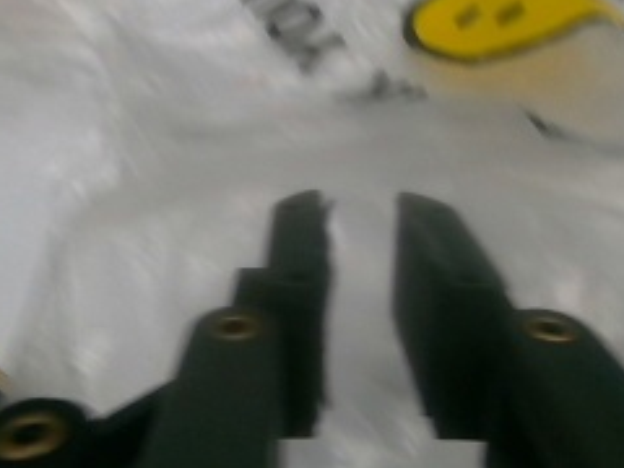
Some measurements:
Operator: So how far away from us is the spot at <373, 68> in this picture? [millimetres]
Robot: 244 mm
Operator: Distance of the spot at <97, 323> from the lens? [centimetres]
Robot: 17.9 cm
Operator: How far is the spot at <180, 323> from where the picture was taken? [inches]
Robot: 7.0 in
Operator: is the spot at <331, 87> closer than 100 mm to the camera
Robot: no
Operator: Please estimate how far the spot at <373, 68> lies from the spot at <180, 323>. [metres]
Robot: 0.138 m
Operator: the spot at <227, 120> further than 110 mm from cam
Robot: yes
